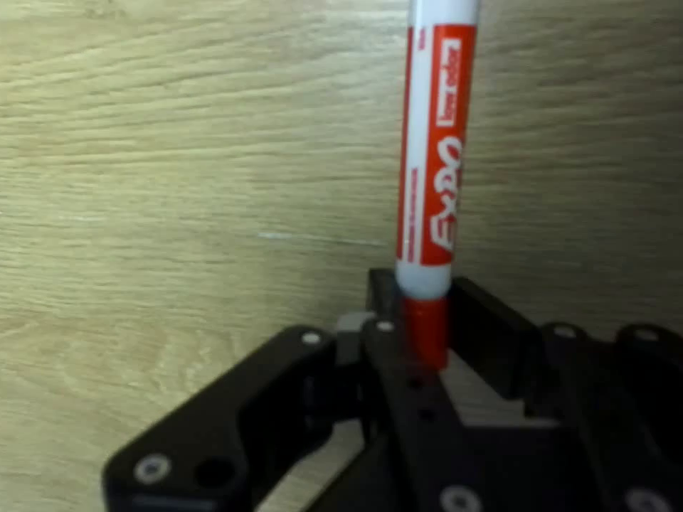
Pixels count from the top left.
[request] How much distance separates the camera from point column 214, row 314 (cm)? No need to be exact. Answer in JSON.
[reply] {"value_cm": 19}
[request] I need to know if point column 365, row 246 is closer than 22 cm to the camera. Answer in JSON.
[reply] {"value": true}
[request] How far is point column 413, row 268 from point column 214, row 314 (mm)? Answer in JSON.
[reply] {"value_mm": 79}
